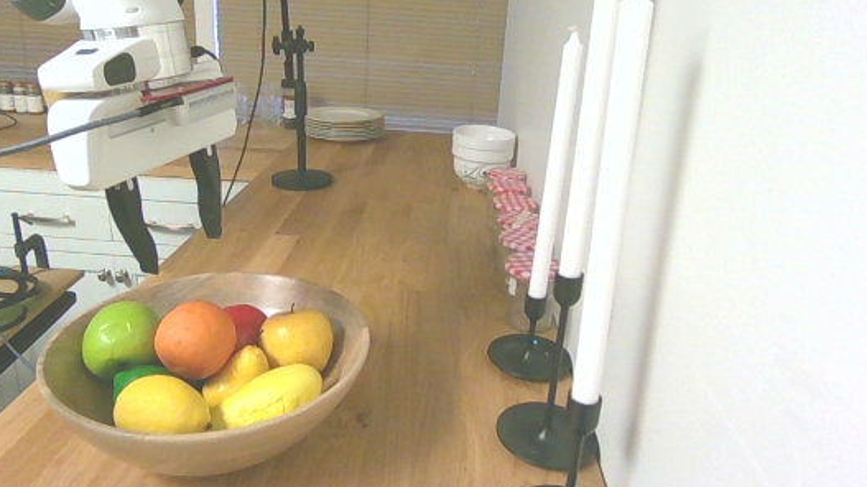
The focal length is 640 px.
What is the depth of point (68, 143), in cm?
50.9
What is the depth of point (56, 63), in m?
0.516
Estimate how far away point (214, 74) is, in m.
0.639
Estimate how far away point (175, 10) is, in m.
0.554
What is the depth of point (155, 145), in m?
0.576
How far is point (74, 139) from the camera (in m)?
0.505
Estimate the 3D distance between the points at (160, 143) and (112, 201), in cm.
6.5
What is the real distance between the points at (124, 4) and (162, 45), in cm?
4.2
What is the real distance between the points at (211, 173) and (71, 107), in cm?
17.0
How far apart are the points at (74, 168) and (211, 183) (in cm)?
15.9
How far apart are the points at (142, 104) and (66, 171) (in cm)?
8.7
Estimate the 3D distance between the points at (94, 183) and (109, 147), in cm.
3.3
